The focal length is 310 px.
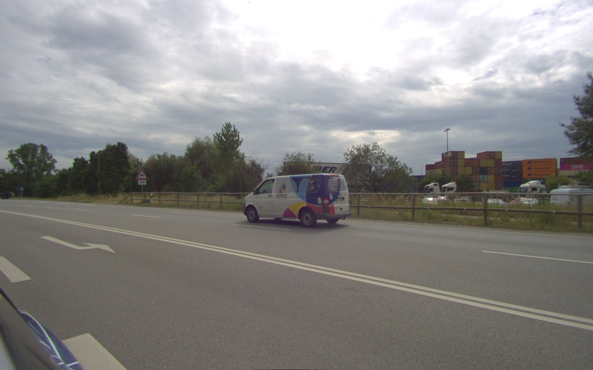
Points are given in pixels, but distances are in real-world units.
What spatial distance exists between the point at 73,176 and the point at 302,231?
67500 millimetres

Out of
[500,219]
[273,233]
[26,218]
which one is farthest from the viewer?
[26,218]

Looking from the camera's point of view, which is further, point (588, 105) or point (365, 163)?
point (588, 105)

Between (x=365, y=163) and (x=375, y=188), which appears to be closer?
(x=375, y=188)

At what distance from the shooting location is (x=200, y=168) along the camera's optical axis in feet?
169

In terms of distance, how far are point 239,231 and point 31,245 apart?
5850mm

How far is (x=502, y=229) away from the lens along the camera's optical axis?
9.98 m

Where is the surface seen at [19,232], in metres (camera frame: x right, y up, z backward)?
(-9.96, -1.75, -11.28)

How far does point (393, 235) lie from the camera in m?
9.18

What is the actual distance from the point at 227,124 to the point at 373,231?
29.7 meters

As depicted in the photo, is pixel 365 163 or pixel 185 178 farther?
pixel 185 178

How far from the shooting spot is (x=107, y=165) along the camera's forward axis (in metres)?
45.9

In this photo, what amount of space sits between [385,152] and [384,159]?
2.41 feet

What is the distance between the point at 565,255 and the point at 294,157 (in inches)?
870

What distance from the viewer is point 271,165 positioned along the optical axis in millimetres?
36195

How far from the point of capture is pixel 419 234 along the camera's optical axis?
9321mm

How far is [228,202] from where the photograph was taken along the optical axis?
22387 millimetres

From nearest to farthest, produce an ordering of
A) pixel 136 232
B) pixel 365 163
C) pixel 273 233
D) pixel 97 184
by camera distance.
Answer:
pixel 273 233 < pixel 136 232 < pixel 365 163 < pixel 97 184

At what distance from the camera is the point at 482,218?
1307 centimetres

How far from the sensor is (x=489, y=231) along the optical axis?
967 cm

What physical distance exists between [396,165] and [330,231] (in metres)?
16.7

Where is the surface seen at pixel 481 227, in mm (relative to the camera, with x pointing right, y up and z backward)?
(6532, -1442, -10597)

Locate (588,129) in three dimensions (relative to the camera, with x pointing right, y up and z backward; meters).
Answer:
(27.23, 4.88, -28.28)
